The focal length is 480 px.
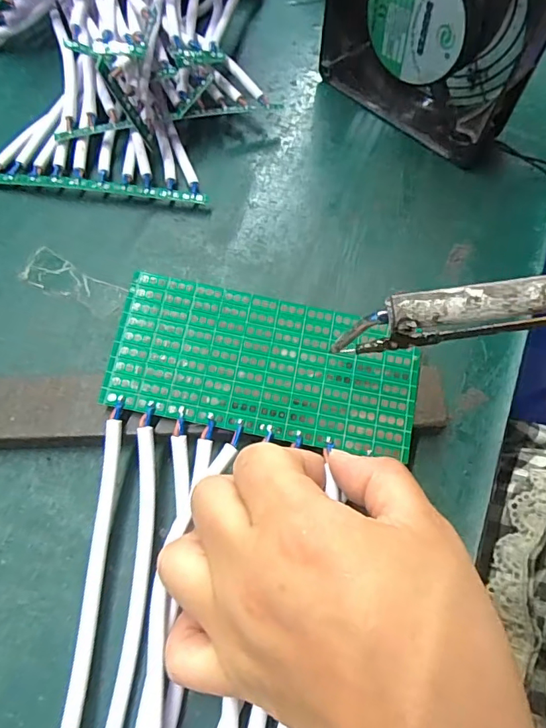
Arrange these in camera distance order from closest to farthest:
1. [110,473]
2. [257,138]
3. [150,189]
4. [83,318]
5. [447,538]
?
[447,538], [110,473], [83,318], [150,189], [257,138]

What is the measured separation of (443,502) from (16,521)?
18.2 centimetres

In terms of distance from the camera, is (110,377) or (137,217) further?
(137,217)

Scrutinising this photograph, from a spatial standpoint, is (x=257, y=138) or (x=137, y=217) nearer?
(x=137, y=217)

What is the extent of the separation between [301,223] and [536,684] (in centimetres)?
25.9

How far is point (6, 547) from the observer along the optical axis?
196 mm

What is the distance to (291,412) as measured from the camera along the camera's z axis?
0.21m

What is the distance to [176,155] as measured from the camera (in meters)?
0.28

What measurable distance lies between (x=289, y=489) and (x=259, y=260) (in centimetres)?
14.5

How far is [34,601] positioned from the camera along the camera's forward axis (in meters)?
0.19

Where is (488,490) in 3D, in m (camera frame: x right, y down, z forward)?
(0.095, 0.056, 0.213)

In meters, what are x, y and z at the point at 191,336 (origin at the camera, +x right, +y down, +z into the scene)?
(-0.036, -0.012, 0.211)

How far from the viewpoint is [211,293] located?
0.22m

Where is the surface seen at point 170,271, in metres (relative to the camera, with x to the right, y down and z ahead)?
(-0.054, -0.049, 0.256)

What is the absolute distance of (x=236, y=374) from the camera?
0.686 feet

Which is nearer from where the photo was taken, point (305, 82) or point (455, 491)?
point (455, 491)

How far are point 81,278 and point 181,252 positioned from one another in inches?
2.11

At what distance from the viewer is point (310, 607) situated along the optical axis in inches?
5.29

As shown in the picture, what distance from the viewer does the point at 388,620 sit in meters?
0.13

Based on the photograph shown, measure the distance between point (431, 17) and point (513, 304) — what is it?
0.577ft

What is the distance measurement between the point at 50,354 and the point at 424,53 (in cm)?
25.1

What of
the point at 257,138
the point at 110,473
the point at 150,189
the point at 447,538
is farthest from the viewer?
the point at 257,138

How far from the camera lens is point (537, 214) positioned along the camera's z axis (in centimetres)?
28.1
